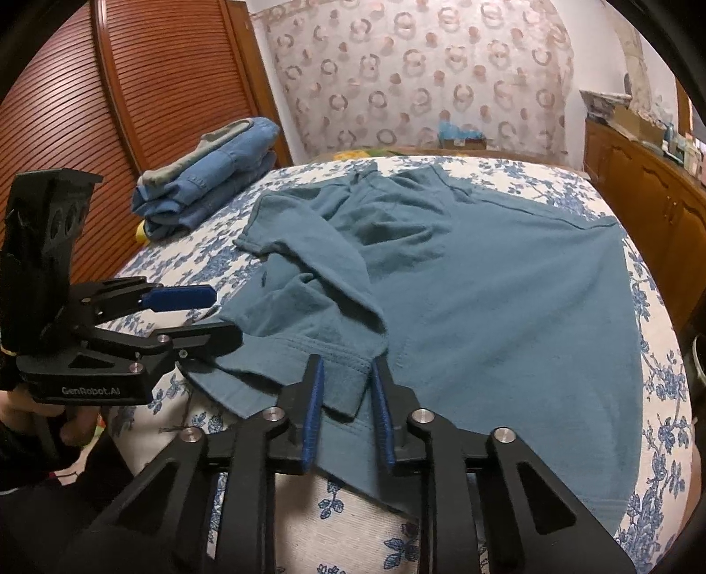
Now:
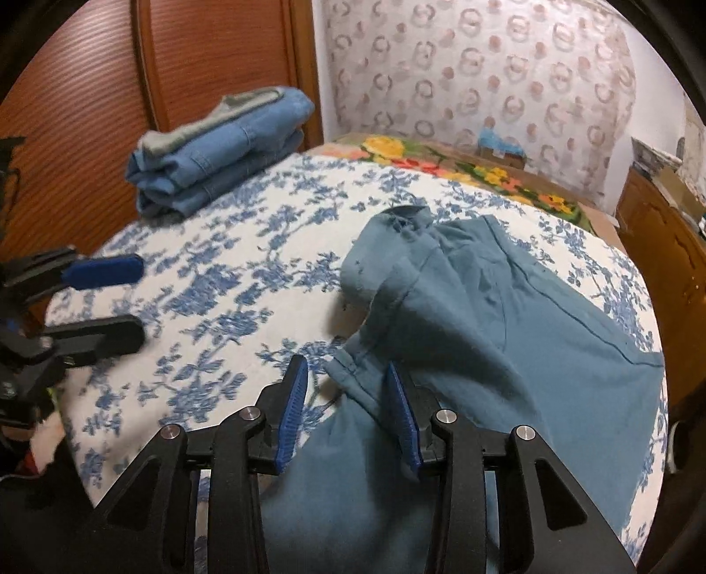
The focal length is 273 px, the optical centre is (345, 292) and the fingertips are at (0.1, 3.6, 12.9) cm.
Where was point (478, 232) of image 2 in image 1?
[425, 176]
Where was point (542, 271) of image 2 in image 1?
[483, 190]
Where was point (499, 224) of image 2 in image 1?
[443, 170]
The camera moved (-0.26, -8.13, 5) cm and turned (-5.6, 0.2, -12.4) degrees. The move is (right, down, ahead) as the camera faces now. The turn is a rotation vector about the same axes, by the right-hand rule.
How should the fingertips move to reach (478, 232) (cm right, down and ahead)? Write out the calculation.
Same point in image 1: (425, 176)
Lens distortion: too large to triangulate
Depth ≈ 21.8 cm
Right of the camera ≈ 11.8 cm
Down from the camera ≈ -5.4 cm
From the fingertips = (right, down, depth) - fingertips = (11.8, -5.4, 21.8) - (0.1, 3.6, 12.9) = (11.7, -9.0, 8.9) cm
Between the fingers? no
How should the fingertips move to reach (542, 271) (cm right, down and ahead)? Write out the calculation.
Same point in image 1: (483, 190)
Lens distortion: too large to triangulate
Depth ≈ 19.2 cm
Right of the camera ≈ 17.2 cm
Down from the camera ≈ -1.9 cm
From the fingertips = (right, down, depth) - fingertips = (17.2, -1.9, 19.2) - (0.1, 3.6, 12.9) = (17.1, -5.5, 6.3) cm
Between the fingers? no
